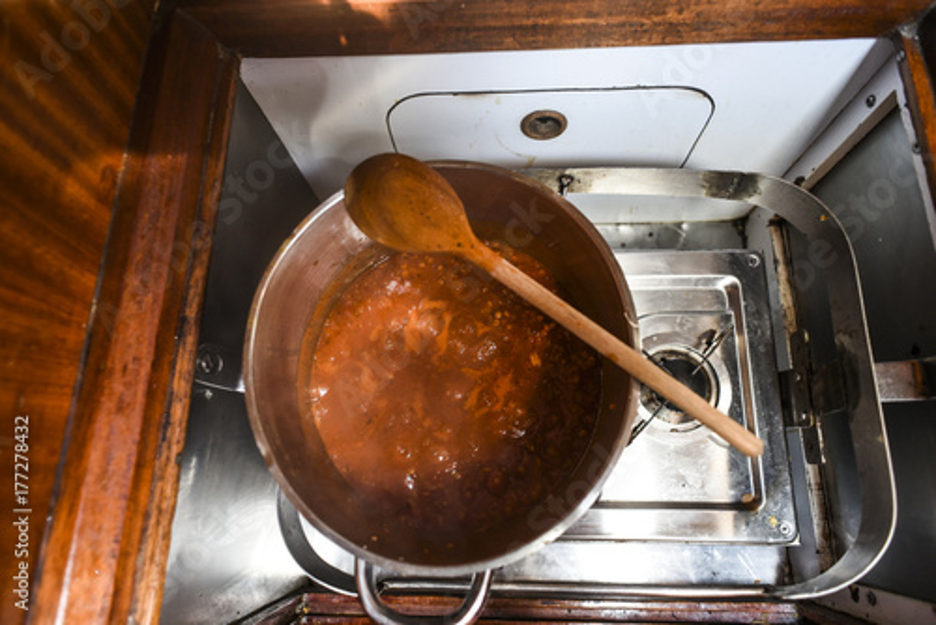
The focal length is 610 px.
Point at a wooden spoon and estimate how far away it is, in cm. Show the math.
Pixel: (446, 229)
Endpoints: (356, 169), (760, 450)
Span in pixels = sqrt((760 - 356)^2 + (450 - 169)^2) = 492 px
Physical span: about 31.3 cm
Distance = focal length * physical span / span in pixels = 610 * 31.3 / 492 = 38.8 cm
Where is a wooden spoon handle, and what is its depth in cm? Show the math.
Pixel: (614, 348)
Endpoints: (468, 251), (760, 453)
Span in pixels = sqrt((760 - 468)^2 + (453 - 251)^2) = 355 px
Physical span: about 21.5 cm
Distance = focal length * physical span / span in pixels = 610 * 21.5 / 355 = 36.9 cm
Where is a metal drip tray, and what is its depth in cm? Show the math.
Pixel: (684, 450)
Endpoints: (695, 539), (710, 255)
Span in pixels = sqrt((710 - 695)^2 + (539 - 255)^2) = 284 px
Physical span: about 24.0 cm
Distance = focal length * physical span / span in pixels = 610 * 24.0 / 284 = 51.5 cm
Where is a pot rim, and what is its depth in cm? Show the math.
Pixel: (521, 543)
Endpoints: (263, 457), (637, 330)
Span in pixels = sqrt((637 - 263)^2 + (457 - 330)^2) = 395 px
Physical span: about 22.7 cm
Distance = focal length * physical span / span in pixels = 610 * 22.7 / 395 = 35.1 cm
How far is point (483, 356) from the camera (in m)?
0.437
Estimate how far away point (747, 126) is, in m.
0.493
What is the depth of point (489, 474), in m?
0.418
